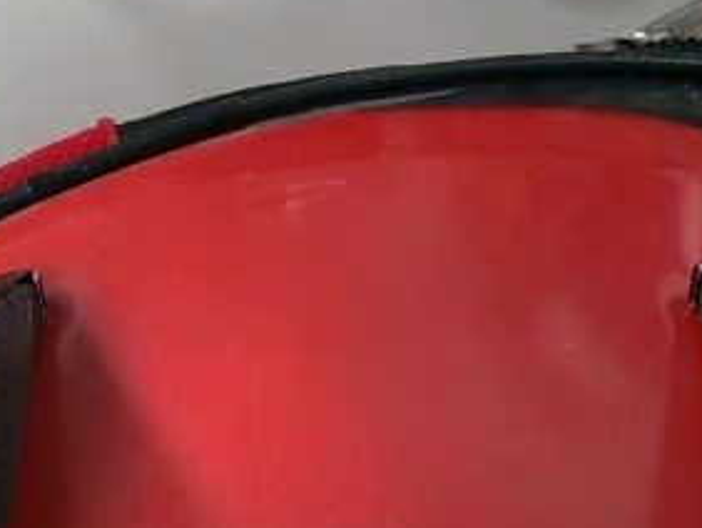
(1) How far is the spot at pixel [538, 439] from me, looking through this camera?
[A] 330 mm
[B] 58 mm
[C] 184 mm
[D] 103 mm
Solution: [D] 103 mm
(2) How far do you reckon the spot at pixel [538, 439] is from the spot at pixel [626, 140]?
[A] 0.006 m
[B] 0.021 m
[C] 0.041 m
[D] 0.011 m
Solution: [C] 0.041 m
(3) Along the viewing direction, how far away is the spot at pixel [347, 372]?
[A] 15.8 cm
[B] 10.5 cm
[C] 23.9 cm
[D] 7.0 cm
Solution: [B] 10.5 cm
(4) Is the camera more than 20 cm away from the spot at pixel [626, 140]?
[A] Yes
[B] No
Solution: [B] No
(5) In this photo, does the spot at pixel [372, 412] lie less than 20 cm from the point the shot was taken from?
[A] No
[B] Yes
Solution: [B] Yes
